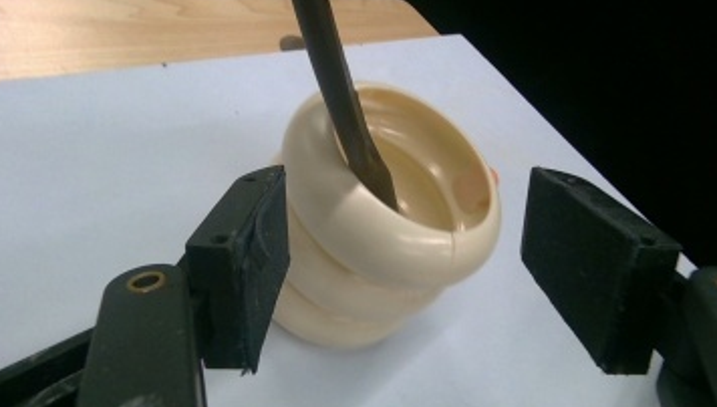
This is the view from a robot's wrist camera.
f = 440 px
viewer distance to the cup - 15.7 centimeters
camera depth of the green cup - no green cup in view
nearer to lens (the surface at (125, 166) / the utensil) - the utensil
